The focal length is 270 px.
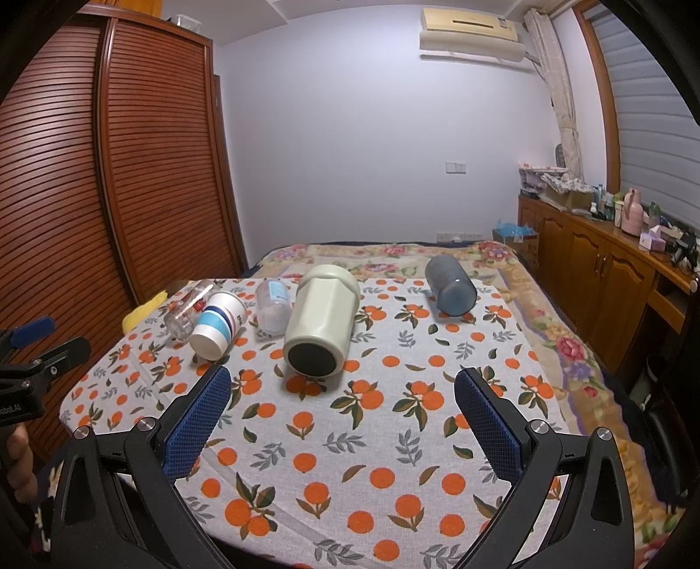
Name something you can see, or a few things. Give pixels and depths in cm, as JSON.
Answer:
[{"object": "tumbler", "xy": [451, 285], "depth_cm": 36.6}, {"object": "cream mug", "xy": [322, 320], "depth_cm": 28.8}, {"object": "banded cup", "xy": [217, 324], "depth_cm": 33.3}]

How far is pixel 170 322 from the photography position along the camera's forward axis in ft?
1.20

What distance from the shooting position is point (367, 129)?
1.87m

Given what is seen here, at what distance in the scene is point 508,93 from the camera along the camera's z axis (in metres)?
1.48

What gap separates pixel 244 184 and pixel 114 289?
1.81m

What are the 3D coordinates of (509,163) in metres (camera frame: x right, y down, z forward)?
(1.417, -1.075, 1.776)

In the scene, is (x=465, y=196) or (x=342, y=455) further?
(x=465, y=196)

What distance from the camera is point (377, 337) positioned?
36.6cm

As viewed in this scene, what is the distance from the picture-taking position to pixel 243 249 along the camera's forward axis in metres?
1.63

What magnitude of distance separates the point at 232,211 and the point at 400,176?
1.33 meters

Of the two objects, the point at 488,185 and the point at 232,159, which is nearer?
the point at 488,185

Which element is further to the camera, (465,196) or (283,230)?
(283,230)

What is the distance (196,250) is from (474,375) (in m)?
1.29

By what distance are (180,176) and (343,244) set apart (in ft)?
3.24

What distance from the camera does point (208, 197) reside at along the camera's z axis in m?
1.19

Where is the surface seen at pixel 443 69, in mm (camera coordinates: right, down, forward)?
(809, -1773, 1507)

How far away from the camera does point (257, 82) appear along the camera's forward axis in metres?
1.75

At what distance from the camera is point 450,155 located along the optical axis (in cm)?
186.4
